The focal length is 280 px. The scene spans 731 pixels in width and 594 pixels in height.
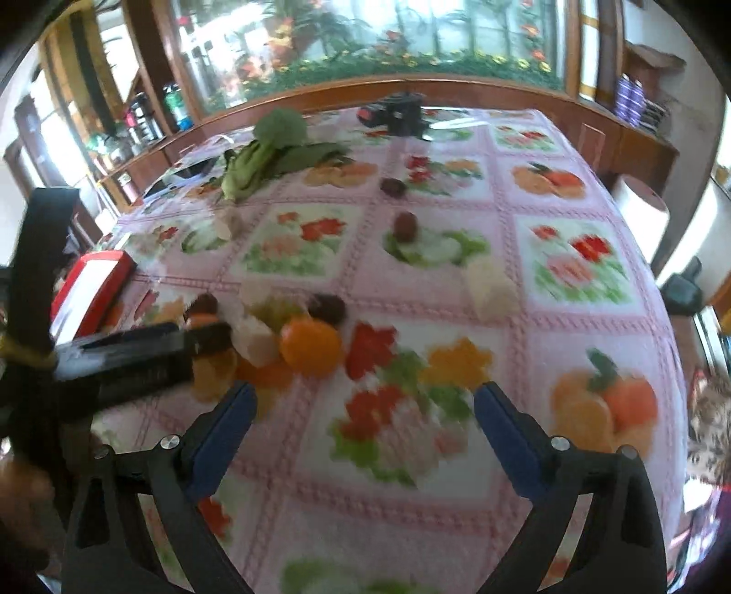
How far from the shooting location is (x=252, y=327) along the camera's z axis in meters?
0.17

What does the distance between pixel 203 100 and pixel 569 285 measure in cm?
169.3

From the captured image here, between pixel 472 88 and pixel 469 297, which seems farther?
pixel 472 88

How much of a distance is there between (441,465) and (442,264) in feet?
0.45

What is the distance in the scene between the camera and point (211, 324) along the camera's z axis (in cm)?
15.9

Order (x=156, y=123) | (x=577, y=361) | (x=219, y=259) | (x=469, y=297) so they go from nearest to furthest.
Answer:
(x=577, y=361) < (x=469, y=297) < (x=219, y=259) < (x=156, y=123)

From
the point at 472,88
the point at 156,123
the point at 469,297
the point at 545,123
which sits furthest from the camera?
the point at 156,123

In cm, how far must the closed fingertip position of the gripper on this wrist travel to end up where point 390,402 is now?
3.0

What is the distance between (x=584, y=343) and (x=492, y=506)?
115 mm

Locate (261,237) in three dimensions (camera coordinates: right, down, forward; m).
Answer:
(-0.099, -0.065, 0.255)

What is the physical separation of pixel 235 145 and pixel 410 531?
0.64 metres

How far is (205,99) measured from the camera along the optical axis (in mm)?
1011

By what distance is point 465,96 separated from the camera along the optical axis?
83.9 centimetres

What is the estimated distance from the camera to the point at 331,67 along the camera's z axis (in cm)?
88.3

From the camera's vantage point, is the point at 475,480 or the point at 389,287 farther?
the point at 389,287

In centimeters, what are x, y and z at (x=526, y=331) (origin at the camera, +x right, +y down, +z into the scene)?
(10.3, 1.7, 15.7)

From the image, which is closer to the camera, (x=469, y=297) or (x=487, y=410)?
(x=487, y=410)

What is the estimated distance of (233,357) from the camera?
182mm

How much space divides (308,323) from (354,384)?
44 millimetres

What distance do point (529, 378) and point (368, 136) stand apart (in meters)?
0.39

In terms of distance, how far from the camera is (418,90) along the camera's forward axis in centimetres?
86.5

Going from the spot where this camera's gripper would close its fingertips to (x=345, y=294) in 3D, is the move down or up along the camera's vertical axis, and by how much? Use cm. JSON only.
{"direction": "up", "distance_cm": 4.3}

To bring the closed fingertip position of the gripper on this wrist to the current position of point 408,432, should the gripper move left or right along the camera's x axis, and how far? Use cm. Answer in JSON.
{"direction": "right", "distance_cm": 2.3}

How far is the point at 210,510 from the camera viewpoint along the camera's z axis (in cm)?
11.8

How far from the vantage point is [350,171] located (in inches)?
12.18

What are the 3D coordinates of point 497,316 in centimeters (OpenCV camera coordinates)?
(8.7, 0.8, 16.8)

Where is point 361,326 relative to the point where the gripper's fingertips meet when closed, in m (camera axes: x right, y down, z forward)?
(-0.002, -0.023, 0.052)
